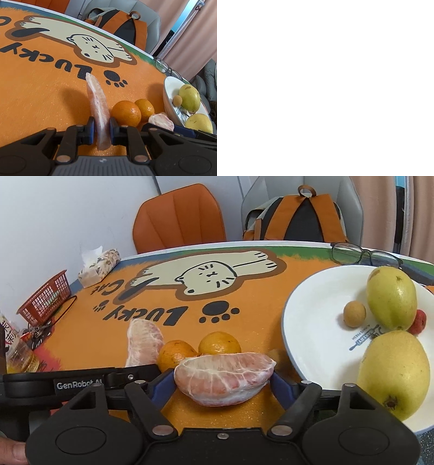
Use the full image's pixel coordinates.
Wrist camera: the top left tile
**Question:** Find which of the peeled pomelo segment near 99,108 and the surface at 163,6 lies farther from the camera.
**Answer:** The surface at 163,6

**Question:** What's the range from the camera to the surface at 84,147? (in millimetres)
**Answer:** 142 mm

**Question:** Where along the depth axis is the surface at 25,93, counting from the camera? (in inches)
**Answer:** 5.9 in

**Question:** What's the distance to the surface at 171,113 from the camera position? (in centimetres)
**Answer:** 22.6 cm

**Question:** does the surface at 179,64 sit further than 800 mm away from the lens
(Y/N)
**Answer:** Y

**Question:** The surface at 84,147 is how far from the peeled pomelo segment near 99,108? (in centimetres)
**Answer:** 5.1 cm

